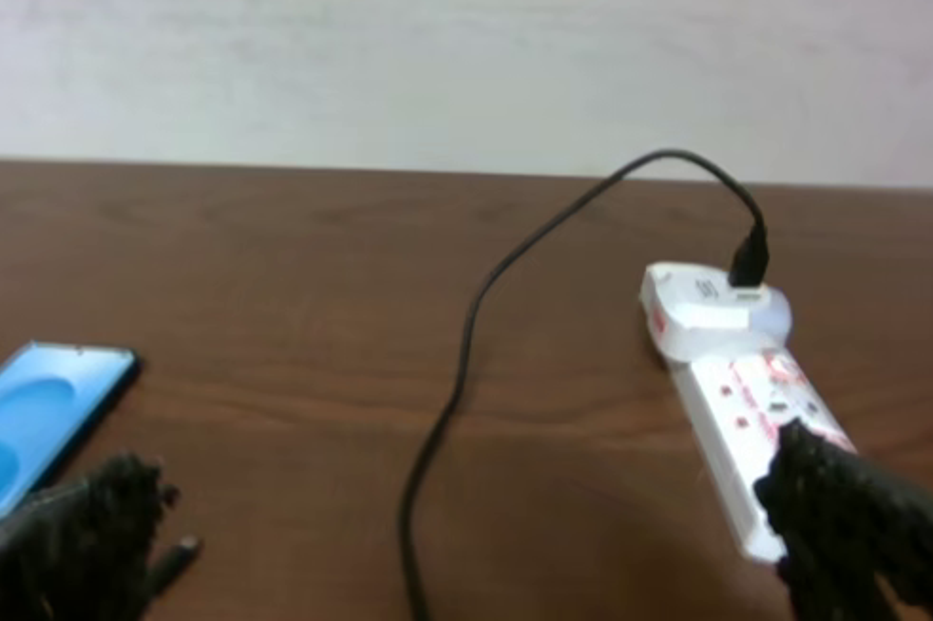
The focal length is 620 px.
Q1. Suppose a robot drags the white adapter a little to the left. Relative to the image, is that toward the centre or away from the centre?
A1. Toward the centre.

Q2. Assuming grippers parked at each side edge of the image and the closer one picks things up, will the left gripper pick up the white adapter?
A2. No.

